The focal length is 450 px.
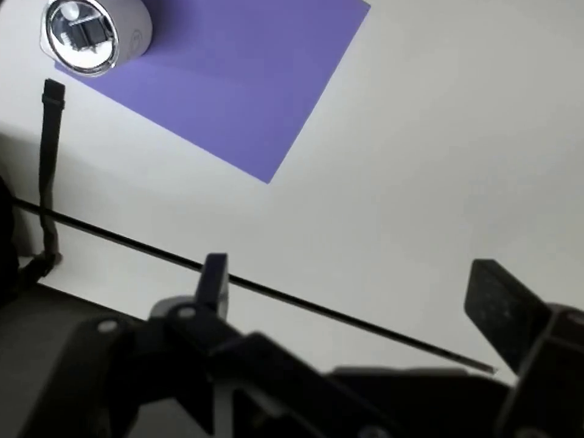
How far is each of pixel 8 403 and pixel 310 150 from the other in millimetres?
564

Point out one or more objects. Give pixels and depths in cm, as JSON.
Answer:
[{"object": "slider", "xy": [89, 31], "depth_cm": 46.0}, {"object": "cup", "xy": [135, 30], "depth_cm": 49.1}]

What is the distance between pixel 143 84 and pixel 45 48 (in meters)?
0.133

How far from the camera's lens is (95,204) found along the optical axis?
692mm

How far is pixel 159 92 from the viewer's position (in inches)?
23.09

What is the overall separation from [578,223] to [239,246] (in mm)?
471

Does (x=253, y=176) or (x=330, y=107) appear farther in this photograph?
(x=253, y=176)

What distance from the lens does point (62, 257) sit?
75.7cm

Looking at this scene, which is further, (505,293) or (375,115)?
(375,115)

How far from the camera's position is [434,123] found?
570 mm

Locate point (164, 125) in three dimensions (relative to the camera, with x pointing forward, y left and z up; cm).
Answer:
(61.0, 17.7, 13.0)

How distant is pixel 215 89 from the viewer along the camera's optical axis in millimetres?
576

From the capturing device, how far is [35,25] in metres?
0.560

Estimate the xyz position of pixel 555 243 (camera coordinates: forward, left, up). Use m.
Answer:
(0.635, -0.360, -0.033)

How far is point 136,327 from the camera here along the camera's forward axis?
0.112 metres

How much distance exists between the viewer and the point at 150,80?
0.580 metres

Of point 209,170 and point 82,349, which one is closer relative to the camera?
point 82,349

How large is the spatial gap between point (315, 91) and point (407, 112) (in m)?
0.117
